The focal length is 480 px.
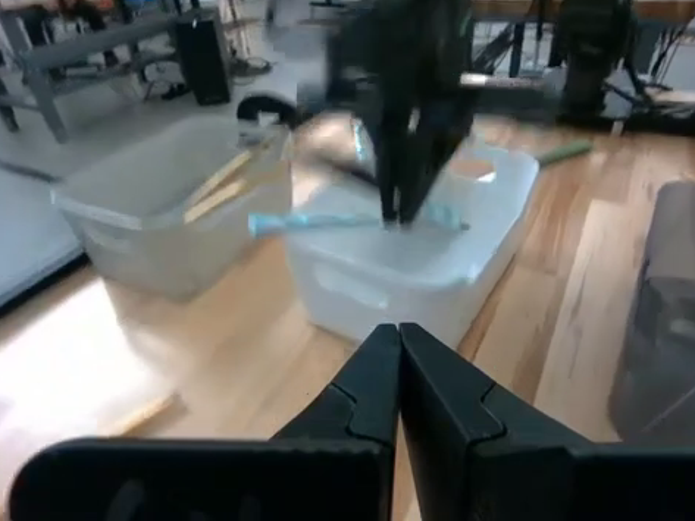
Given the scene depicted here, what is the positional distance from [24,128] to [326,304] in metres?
4.100

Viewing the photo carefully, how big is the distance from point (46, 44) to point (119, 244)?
11.876 feet

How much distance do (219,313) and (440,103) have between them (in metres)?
0.232

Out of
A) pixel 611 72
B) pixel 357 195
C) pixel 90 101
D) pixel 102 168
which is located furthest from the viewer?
pixel 90 101

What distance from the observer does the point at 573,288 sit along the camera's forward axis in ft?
1.242

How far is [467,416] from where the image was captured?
0.209ft

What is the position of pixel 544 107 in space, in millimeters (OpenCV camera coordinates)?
(113, -88, 270)

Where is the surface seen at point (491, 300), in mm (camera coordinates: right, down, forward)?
(115, 32, 376)

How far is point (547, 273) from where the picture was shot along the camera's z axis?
397 millimetres

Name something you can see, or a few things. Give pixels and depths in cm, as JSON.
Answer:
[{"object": "light blue knife", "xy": [356, 220], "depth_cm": 38.5}]

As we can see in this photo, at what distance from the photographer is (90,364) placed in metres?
0.349

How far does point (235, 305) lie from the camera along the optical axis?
0.391 metres

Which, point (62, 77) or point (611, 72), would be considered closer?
point (611, 72)

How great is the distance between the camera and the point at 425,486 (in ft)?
0.260

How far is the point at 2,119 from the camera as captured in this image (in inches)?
144.07

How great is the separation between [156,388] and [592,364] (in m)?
0.297

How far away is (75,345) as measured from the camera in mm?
367

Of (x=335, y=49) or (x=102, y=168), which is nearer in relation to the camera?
(x=335, y=49)
